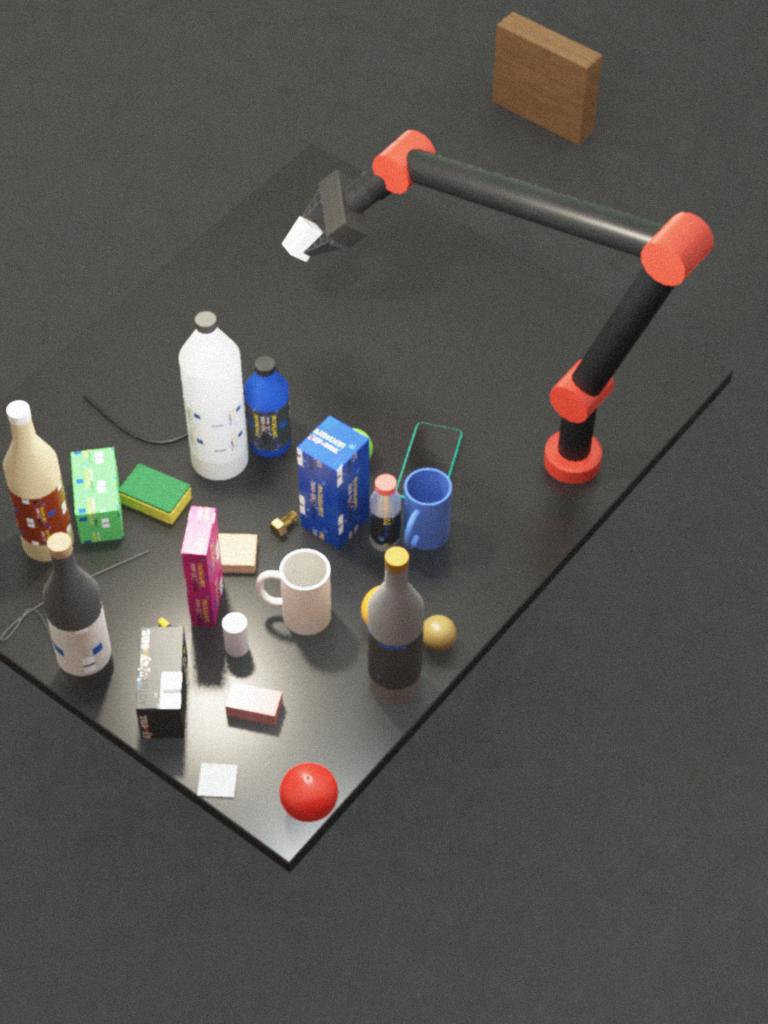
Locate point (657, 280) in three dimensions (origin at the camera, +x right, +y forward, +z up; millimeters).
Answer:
(357, 2439, 303)

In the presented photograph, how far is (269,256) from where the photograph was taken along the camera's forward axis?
3160 millimetres

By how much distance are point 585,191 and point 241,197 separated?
2.636 feet

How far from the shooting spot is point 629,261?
422.4cm

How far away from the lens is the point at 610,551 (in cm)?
372.5

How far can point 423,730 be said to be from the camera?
347.0 centimetres

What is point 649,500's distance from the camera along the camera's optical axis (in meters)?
3.804

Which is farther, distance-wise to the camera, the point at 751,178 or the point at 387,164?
the point at 751,178

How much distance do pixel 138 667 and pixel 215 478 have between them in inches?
16.02

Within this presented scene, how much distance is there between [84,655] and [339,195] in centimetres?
82.4

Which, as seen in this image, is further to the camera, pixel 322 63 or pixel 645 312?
pixel 322 63

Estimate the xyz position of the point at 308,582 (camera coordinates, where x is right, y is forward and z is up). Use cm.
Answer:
(-10.9, 270.1, -10.2)

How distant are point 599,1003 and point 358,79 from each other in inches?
95.72

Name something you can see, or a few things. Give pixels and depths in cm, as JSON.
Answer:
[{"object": "bolt", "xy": [283, 524], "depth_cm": 278.1}, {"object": "tile", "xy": [217, 780], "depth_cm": 254.1}]

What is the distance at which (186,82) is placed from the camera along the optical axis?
4.596 meters

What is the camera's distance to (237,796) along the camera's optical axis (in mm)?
2529

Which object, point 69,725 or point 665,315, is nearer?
point 69,725

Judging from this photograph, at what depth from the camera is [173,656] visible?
8.440 ft
